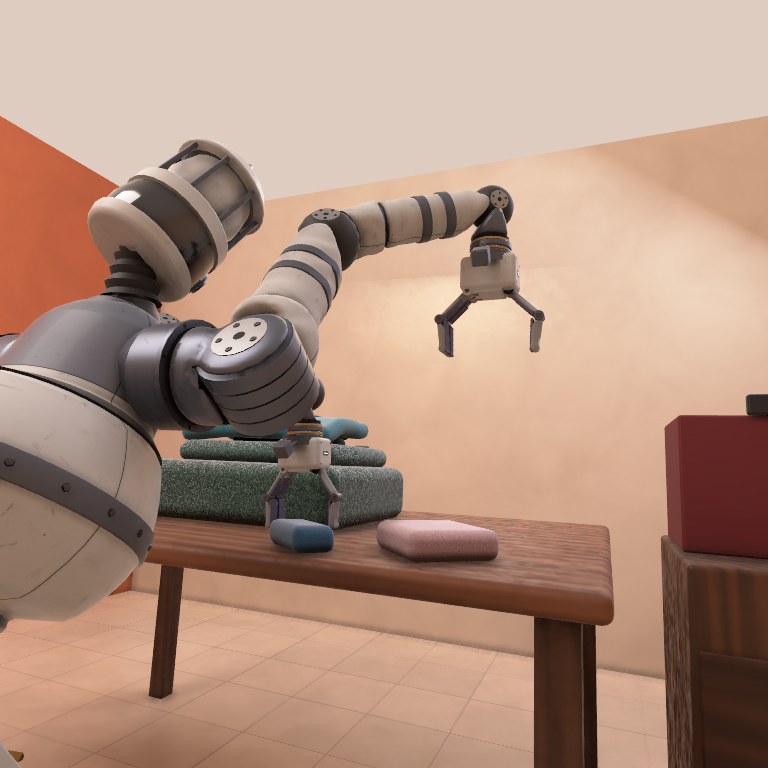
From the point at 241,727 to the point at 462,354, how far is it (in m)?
1.927

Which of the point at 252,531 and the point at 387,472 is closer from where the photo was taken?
the point at 252,531

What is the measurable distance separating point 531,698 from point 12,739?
5.763 feet

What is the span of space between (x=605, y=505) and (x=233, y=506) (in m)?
1.937

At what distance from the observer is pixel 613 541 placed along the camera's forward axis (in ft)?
8.229

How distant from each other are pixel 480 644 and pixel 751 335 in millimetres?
1905

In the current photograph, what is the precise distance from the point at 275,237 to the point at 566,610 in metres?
3.211

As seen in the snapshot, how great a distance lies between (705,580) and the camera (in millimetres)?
924

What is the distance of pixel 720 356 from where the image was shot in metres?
2.460

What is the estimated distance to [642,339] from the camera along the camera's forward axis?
2.593m

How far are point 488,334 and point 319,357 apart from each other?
101.0cm

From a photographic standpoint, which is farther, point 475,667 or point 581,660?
point 475,667

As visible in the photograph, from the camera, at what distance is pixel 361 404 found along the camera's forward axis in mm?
3092

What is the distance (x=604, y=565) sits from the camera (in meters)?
0.890

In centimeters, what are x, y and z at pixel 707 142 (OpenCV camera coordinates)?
(155.6, -116.2, 261.8)

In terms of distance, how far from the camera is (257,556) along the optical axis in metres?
0.861

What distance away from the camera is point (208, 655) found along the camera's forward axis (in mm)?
2410

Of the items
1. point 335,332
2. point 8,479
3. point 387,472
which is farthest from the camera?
point 335,332

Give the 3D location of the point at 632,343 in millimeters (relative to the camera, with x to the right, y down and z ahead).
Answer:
(1190, -194, 2607)

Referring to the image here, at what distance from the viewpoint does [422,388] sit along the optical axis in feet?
9.743

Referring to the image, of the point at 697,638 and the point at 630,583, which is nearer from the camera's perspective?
the point at 697,638

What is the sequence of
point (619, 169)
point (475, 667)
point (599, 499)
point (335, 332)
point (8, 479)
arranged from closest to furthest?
point (8, 479)
point (475, 667)
point (599, 499)
point (619, 169)
point (335, 332)

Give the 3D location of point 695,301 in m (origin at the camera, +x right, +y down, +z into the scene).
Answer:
(1.449, -0.384, 2.533)
